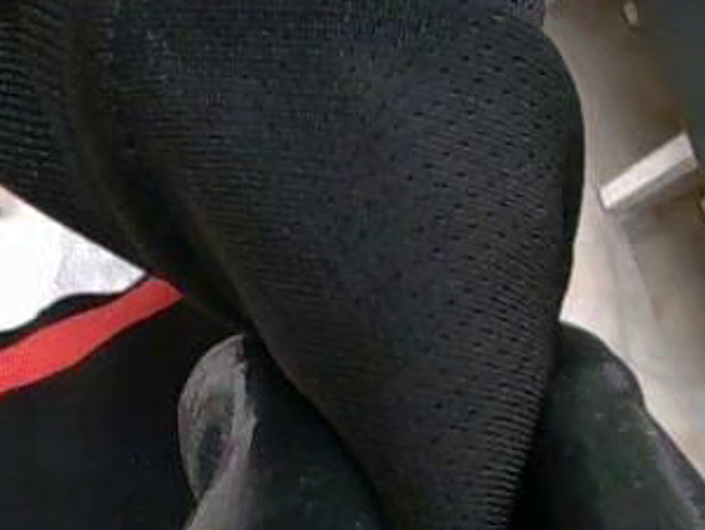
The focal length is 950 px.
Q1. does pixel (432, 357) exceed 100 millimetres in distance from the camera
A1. No

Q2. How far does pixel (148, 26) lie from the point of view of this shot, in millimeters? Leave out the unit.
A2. 74

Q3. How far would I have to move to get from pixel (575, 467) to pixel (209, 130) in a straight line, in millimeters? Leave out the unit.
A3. 35

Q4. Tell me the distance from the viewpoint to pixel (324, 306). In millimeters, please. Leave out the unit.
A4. 67

